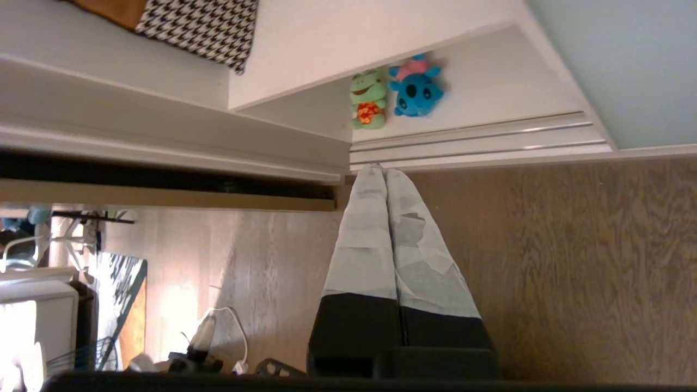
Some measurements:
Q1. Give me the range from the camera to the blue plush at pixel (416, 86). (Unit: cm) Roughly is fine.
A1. 92 cm

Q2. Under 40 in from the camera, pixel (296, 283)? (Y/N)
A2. N

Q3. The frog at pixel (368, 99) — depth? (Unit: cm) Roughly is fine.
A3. 104 cm

